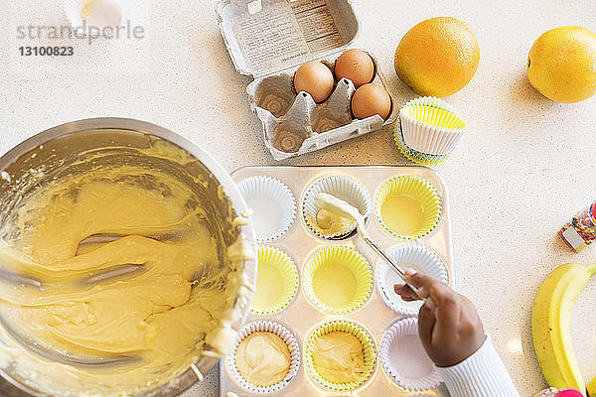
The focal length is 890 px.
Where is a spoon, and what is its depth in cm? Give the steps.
Location: (361, 227)
Edges: (323, 193), (425, 302)
Size in the image = √((425 − 323)² + (302 − 193)²) = 149 px
True size ≈ 15.2 cm
Distance from the camera = focal length × true size ÷ size in the image = 890 × 15.2 ÷ 149 = 90.8 cm
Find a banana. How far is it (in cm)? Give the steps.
Location: (558, 325)
Edges: (555, 386), (562, 265)
Size in the image = √((562 − 555)² + (386 − 265)²) = 121 px
True size ≈ 12.5 cm
Distance from the camera = focal length × true size ÷ size in the image = 890 × 12.5 ÷ 121 = 91.9 cm
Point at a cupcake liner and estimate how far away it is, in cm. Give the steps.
Location: (407, 357)
Edges: (392, 325), (422, 390)
Size in the image = √((422 − 392)² + (390 − 325)²) = 72 px
True size ≈ 7.4 cm
Distance from the camera = focal length × true size ÷ size in the image = 890 × 7.4 ÷ 72 = 91.5 cm
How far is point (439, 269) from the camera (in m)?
0.92
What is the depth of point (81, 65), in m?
0.99
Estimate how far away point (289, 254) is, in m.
0.91
